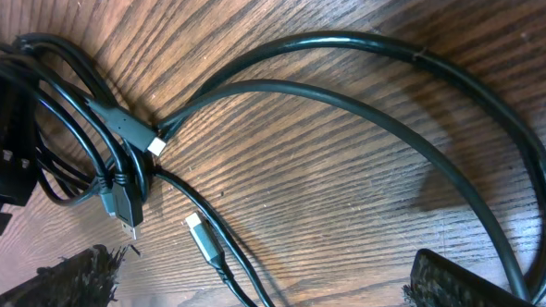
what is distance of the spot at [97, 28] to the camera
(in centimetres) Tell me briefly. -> The spot at [97, 28] lies at roughly 14.4 centimetres from the camera.
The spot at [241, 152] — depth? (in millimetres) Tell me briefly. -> The spot at [241, 152] is at a depth of 137 millimetres.
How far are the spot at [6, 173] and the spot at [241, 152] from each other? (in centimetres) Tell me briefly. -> Taking depth into account, the spot at [6, 173] and the spot at [241, 152] are 12.8 centimetres apart.
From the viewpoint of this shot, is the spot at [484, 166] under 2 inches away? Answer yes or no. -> no
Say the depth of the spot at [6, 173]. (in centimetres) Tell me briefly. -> The camera sees the spot at [6, 173] at a depth of 15.4 centimetres.
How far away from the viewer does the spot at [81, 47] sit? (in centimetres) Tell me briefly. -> From the viewpoint of this photo, the spot at [81, 47] is 15.7 centimetres away.
